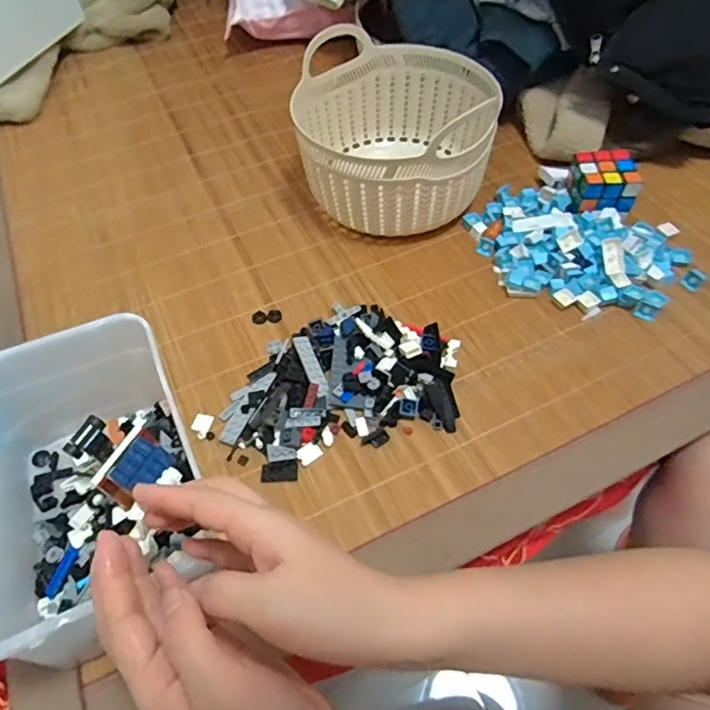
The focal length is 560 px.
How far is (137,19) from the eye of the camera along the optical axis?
0.917 meters

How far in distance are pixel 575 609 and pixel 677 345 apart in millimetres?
364

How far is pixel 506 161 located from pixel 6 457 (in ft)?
2.127

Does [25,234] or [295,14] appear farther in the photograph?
[295,14]

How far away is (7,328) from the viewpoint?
1.925 feet

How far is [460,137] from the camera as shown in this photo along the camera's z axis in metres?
0.699

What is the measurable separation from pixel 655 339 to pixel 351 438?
32.1 centimetres

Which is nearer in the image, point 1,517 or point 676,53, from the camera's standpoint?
point 1,517

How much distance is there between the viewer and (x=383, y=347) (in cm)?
54.8

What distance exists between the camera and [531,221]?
63.4 cm

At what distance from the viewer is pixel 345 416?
0.513 metres

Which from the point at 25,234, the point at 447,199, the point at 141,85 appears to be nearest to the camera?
the point at 447,199

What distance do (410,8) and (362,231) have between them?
321mm

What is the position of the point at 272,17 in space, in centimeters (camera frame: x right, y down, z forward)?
(-13.2, -54.0, 88.1)

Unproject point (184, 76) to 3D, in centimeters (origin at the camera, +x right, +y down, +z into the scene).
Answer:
(-27.2, -44.3, 87.8)

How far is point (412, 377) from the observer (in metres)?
0.531

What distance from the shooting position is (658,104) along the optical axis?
0.665m

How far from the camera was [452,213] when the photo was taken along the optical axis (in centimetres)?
62.6

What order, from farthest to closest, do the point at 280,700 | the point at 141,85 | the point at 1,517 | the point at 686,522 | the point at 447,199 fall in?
the point at 141,85, the point at 447,199, the point at 686,522, the point at 1,517, the point at 280,700

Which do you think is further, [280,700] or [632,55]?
[632,55]

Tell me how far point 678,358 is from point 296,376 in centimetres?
37.2

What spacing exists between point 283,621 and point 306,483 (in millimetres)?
230

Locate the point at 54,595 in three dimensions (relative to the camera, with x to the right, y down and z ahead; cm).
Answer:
(-22.1, 17.6, 41.3)
